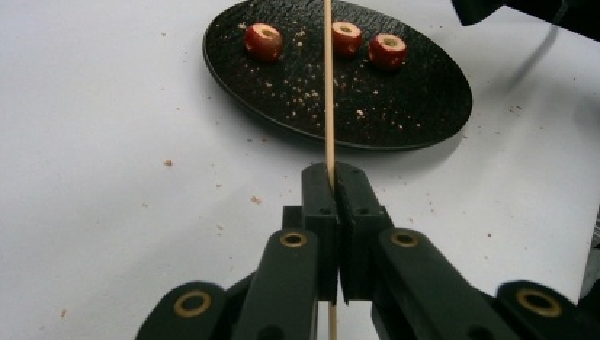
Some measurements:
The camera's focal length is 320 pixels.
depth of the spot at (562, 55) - 38.4 cm
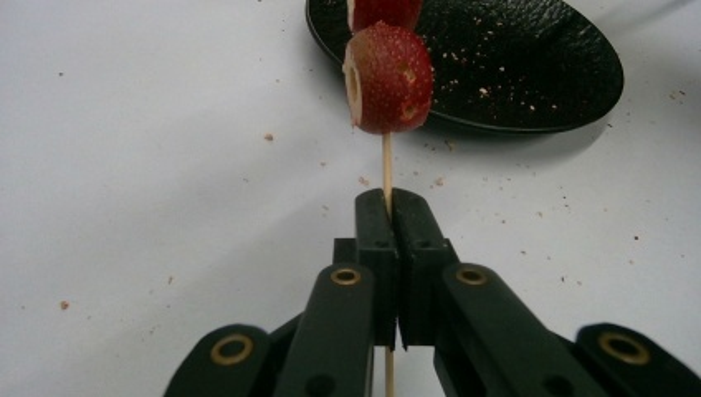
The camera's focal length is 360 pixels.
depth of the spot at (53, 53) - 20.5 cm
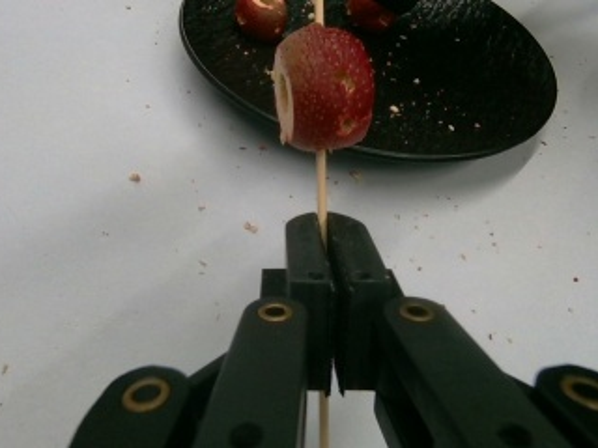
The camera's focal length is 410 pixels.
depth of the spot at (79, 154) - 17.3 cm
